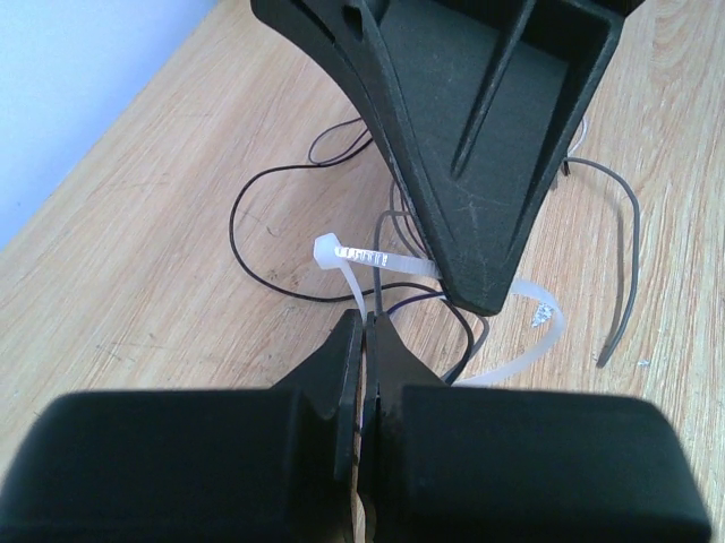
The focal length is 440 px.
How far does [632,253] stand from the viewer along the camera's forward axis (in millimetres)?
245

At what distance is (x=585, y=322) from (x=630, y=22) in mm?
273

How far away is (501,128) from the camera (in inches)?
4.54

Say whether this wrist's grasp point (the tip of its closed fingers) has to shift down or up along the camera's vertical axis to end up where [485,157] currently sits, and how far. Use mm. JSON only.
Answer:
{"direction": "up", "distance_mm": 48}

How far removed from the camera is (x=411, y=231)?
0.299 meters

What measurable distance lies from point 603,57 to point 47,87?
2.038ft

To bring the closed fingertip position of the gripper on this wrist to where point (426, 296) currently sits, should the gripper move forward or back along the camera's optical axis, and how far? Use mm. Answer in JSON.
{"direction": "forward", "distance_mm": 121}

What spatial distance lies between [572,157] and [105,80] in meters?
0.585

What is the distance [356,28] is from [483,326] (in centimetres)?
18.0

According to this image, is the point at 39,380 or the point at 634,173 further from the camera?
the point at 39,380

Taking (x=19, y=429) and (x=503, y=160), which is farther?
(x=19, y=429)

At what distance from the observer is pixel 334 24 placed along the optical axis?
11.7 cm

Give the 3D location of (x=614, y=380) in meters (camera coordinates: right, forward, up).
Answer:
(0.122, 0.214, -0.052)

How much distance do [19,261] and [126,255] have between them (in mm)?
140

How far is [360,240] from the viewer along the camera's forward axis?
315 mm

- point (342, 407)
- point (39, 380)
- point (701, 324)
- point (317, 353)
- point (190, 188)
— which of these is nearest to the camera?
point (342, 407)

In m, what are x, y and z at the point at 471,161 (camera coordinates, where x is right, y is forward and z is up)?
(0.028, 0.114, 0.029)

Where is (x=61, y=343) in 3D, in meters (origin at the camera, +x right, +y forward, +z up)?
(-0.244, 0.355, -0.057)

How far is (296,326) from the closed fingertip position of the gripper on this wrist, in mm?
149

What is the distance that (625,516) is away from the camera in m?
0.029

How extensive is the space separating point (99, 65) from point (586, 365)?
2.138ft

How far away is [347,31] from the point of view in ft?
0.372

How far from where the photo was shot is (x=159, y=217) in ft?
1.331

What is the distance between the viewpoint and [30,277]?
0.418 meters

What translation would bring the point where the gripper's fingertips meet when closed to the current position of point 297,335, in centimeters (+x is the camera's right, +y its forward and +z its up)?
(-3.7, 13.8, -2.3)

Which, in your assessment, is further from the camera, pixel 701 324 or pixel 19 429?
pixel 19 429

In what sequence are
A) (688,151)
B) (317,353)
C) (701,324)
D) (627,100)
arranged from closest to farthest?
1. (317,353)
2. (701,324)
3. (688,151)
4. (627,100)
